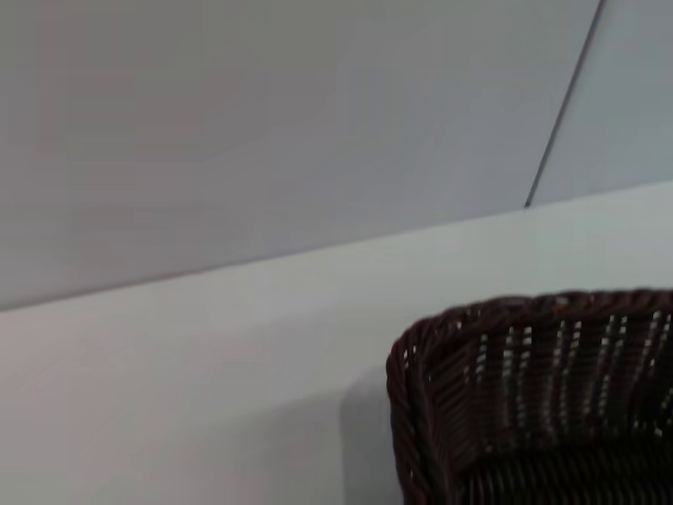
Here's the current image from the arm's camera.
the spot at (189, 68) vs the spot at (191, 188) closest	the spot at (189, 68)
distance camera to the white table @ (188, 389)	44.4 centimetres
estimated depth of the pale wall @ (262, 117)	42.4 centimetres
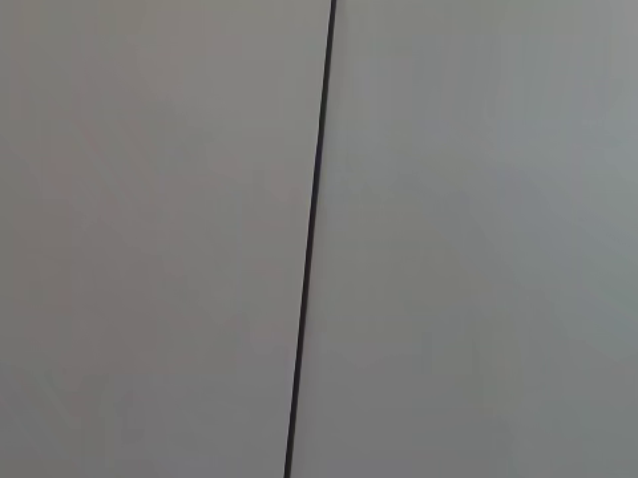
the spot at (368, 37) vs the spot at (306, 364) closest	the spot at (306, 364)
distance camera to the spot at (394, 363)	50.3 centimetres
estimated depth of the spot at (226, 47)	55.3 centimetres
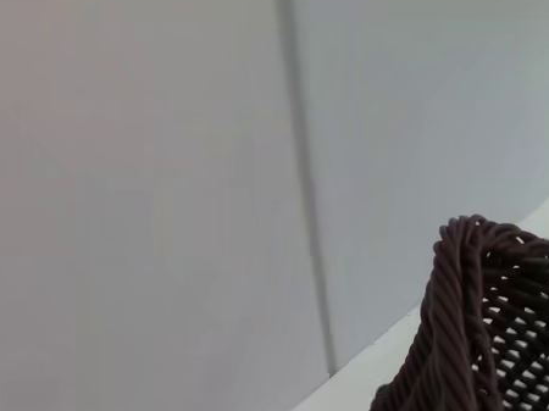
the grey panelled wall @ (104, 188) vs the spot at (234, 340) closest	the grey panelled wall @ (104, 188)
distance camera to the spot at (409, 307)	58.9 centimetres
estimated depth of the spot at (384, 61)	44.5 centimetres
